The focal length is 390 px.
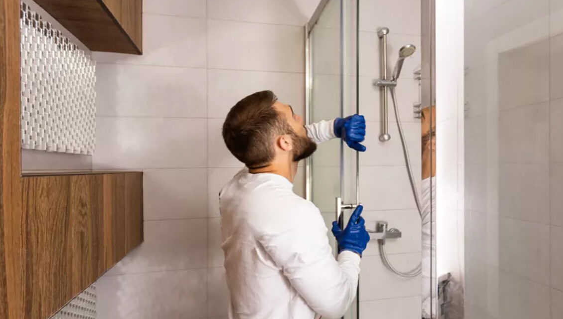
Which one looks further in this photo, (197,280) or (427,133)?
(197,280)

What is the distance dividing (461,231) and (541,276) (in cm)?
14

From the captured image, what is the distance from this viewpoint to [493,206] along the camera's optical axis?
630 millimetres

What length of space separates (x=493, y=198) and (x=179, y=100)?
1.46 metres

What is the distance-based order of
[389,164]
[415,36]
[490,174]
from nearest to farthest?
[490,174] < [415,36] < [389,164]

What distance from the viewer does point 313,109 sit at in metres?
1.78

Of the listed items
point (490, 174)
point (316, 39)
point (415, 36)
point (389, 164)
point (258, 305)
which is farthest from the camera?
point (316, 39)

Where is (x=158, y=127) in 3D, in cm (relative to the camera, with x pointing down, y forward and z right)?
(-14, 179, -53)

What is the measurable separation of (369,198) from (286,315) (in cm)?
48

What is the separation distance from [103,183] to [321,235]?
0.72m

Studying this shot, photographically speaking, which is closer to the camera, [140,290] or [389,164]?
[389,164]

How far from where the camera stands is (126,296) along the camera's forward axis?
5.72 feet

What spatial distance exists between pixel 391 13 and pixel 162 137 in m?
1.10

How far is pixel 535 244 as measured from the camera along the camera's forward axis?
22.9 inches

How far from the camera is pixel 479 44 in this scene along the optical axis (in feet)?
2.13

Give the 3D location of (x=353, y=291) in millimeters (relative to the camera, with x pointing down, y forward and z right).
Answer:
(380, 1089, 207)

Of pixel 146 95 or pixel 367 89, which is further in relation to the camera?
pixel 146 95

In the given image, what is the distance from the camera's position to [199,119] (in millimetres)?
1815

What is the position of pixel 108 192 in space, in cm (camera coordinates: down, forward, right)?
(11, 133, -56)

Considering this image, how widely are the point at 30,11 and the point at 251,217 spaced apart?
2.87 feet

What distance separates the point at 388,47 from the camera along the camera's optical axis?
48.4 inches

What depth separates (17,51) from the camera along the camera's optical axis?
2.45ft

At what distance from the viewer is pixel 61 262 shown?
95 centimetres
